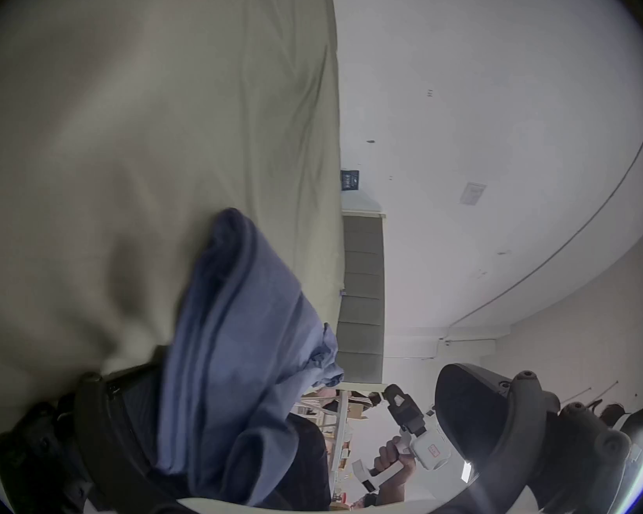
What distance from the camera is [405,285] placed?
2713 mm

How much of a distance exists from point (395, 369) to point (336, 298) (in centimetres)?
403.8

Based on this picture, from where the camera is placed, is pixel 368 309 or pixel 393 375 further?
pixel 393 375

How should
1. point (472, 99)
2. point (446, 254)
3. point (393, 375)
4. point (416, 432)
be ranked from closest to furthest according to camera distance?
point (416, 432)
point (472, 99)
point (446, 254)
point (393, 375)

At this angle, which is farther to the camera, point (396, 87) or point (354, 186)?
point (354, 186)

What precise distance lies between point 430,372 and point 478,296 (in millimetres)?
2258

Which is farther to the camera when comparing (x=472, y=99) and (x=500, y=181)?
(x=500, y=181)

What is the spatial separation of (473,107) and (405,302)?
2.899 m

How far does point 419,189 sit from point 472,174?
398 mm

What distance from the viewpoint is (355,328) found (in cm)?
117.1

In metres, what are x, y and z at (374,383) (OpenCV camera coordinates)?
(0.279, 0.655, 1.015)

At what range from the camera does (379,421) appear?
3321 millimetres

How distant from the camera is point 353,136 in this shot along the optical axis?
1123 millimetres

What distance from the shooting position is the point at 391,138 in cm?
110.6

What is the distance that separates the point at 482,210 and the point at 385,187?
0.842 meters

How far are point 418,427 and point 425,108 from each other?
128.8 cm

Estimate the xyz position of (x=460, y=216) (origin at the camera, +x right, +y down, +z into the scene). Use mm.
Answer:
(1127, -324, 1558)

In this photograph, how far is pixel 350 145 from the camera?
1179 mm

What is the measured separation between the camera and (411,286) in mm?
2716

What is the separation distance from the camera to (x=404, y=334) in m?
4.437

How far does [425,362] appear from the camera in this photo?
4.166 m

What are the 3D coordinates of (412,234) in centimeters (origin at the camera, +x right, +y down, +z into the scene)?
(79.6, -19.4, 184.3)

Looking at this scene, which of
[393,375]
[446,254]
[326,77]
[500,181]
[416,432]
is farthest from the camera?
[393,375]
